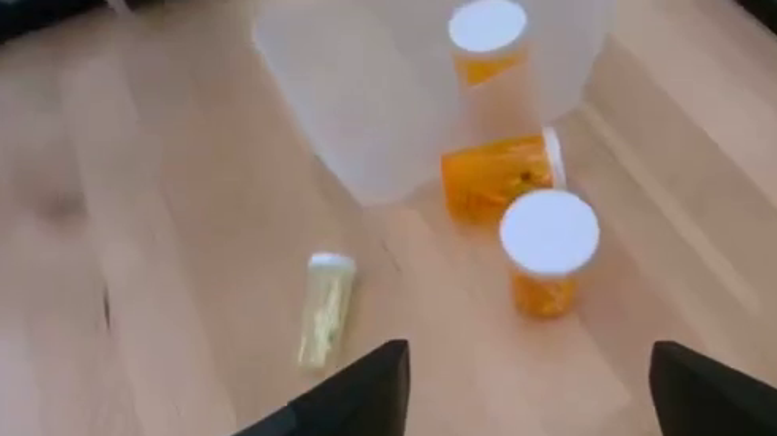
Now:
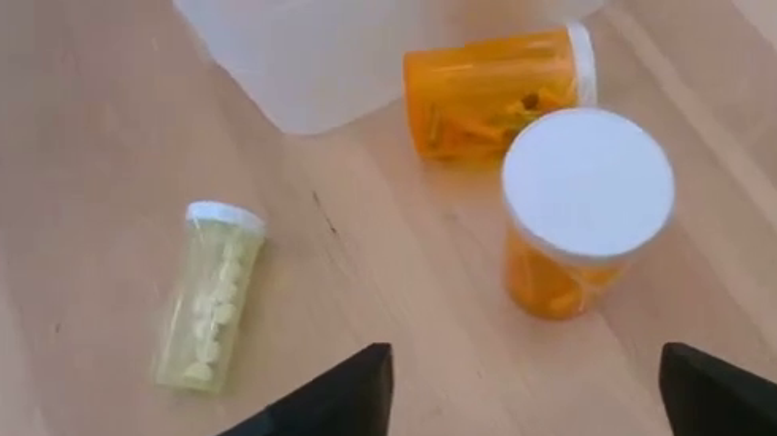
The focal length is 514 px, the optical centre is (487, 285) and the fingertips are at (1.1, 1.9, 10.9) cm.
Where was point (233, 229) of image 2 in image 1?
[338, 270]
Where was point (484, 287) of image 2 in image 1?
[498, 301]
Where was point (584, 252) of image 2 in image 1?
[548, 272]
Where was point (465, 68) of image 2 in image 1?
[481, 161]
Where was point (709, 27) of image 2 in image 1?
[651, 115]
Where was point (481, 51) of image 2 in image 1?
[489, 150]
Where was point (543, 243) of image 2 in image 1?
[525, 269]
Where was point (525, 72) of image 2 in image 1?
[519, 160]
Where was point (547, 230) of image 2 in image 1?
[527, 261]
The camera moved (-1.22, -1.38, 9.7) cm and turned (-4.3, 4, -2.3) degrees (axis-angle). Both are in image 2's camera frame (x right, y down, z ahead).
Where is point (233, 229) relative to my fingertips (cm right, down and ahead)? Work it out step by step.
Match in image 1: (338, 270)
Lens distortion: small
Without the rotation = (338, 270) rotated by (4.3, -4, 2.3) degrees = (299, 224)
Disparity in x = 299 − 233 = 66 px
Pixels from centre = 299 − 487 = -188 px
Depth = (focal length × move right − pixels from centre × move ahead) ÷ disparity = (514 × (-1.22) − (-188) × 9.7) ÷ 66 = (-627.08 − (-1823.6)) ÷ 66 = 1196.52 ÷ 66 = 18.1 cm
Right of the camera = (x − centre x) × depth ÷ focal length = (233 − 487) × 18.1 ÷ 514 = -8.9 cm
Down from the camera = (y − centre y) × depth ÷ focal length = (229 − 285) × 18.1 ÷ 514 = -2.0 cm
Offset = (right, down, depth) − fingertips = (-8.9, -2.0, 18.1) − (1.1, 1.9, 10.9) = (-10.0, -3.9, 7.2) cm
Between the fingers? no
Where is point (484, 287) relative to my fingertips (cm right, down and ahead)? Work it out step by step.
Match in image 1: (498, 301)
Lens distortion: small
Without the rotation = (498, 301) rotated by (4.3, -4, 2.3) degrees = (462, 262)
Disparity in y = 262 − 287 = -25 px
Pixels from centre = 262 − 285 = -23 px
Depth = (focal length × move down − pixels from centre × move ahead) ÷ disparity = (514 × (-1.38) − (-23) × 9.7) ÷ (-25) = (-709.32 − (-223.1)) ÷ (-25) = -486.22 ÷ (-25) = 19.4 cm
Right of the camera = (x − centre x) × depth ÷ focal length = (484 − 487) × 19.4 ÷ 514 = -0.1 cm
Down from the camera = (y − centre y) × depth ÷ focal length = (287 − 285) × 19.4 ÷ 514 = 0.1 cm
Offset = (right, down, depth) − fingertips = (-0.1, 0.1, 19.4) − (1.1, 1.9, 10.9) = (-1.2, -1.8, 8.5) cm
Between the fingers? no
